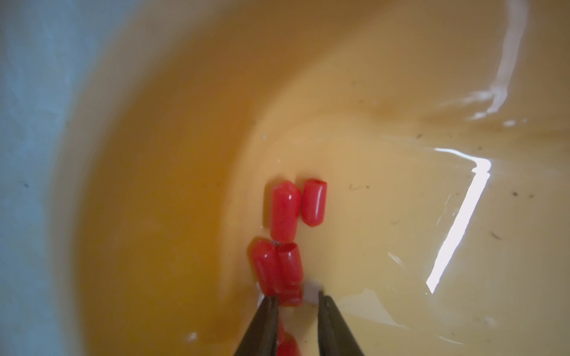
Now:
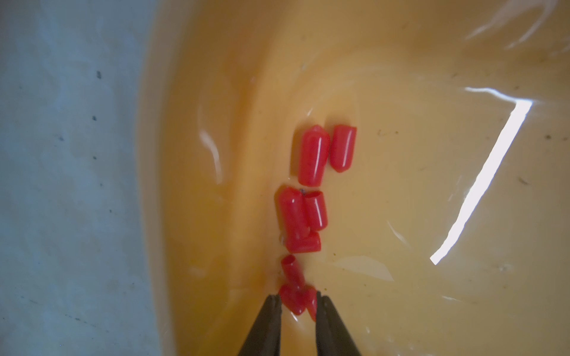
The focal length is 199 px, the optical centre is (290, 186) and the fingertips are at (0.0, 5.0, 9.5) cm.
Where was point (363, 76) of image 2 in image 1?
[330, 134]
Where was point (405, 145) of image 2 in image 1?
[377, 199]
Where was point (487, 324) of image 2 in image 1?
out of view
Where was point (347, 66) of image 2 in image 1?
[314, 124]
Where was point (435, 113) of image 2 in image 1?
[403, 170]
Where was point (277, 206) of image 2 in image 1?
[250, 260]
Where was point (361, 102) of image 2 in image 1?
[330, 158]
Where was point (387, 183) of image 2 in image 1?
[361, 236]
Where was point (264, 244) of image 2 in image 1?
[240, 297]
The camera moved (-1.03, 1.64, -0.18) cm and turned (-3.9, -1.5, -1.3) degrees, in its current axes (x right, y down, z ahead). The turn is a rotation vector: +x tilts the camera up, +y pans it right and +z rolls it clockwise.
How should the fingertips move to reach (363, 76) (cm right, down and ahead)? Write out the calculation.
Match in image 1: (330, 134)
Lens distortion: small
Corrected for the turn = (330, 134) rotated by (3.9, 1.5, 1.3) degrees = (338, 120)
Disparity in y = 120 − 76 = 44 px
Pixels from centre = 120 − 186 = -66 px
Depth = (focal length × move down − pixels from centre × move ahead) / disparity = (199 × 1.64 − (-66) × (-0.18)) / 44 = (326.36 − 11.88) / 44 = 314.48 / 44 = 7.1 cm
Right of the camera ≈ 2.6 cm
Down from the camera ≈ -3.7 cm
Offset = (right, down, depth) − fingertips = (2.6, -3.7, 7.1) − (0.0, 5.0, 9.5) = (2.6, -8.7, -2.4) cm
Between the fingers? no
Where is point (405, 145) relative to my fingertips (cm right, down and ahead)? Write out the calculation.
Match in image 1: (377, 199)
Lens distortion: small, but non-square pixels can throw off triangulation
Estimated depth ≈ 8.2 cm
Right of the camera = (x − centre x) × depth / focal length = (405 − 290) × 8.2 / 199 = 4.7 cm
Down from the camera = (y − centre y) × depth / focal length = (145 − 186) × 8.2 / 199 = -1.7 cm
Offset = (right, down, depth) − fingertips = (4.7, -1.7, 8.2) − (0.0, 5.0, 9.5) = (4.7, -6.7, -1.3) cm
Between the fingers? no
